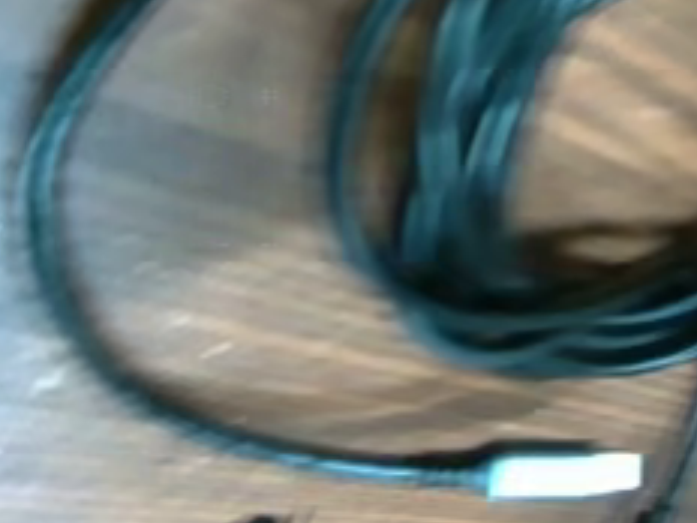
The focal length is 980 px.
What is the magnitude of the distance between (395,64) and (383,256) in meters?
0.033

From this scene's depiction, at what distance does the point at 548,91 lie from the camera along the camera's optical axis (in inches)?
6.00

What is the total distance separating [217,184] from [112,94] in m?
0.021

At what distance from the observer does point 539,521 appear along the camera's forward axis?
0.234 metres

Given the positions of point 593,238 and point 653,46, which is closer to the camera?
point 653,46

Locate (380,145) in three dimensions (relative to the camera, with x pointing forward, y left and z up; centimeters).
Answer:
(14.9, -0.5, 1.8)

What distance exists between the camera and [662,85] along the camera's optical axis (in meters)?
0.159

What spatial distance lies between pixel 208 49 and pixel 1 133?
0.027 m

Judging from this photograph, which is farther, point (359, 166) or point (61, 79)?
point (359, 166)

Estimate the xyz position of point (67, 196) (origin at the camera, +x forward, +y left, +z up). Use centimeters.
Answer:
(13.9, 3.6, 0.9)

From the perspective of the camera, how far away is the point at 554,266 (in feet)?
0.587

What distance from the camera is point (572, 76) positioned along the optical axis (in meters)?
0.152

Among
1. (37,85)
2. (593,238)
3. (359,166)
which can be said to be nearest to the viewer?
(37,85)

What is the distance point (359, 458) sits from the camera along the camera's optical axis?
0.640ft

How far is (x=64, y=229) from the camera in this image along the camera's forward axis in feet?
0.465

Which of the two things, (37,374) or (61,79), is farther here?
(37,374)

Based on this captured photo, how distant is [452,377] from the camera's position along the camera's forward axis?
189 millimetres

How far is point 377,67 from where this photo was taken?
13.9 centimetres

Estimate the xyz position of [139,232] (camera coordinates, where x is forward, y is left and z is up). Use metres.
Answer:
(0.146, 0.028, 0.004)

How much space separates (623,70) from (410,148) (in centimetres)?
3.8

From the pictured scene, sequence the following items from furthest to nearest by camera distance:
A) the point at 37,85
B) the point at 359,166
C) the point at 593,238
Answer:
the point at 593,238, the point at 359,166, the point at 37,85

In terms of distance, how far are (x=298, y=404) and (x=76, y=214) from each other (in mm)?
57
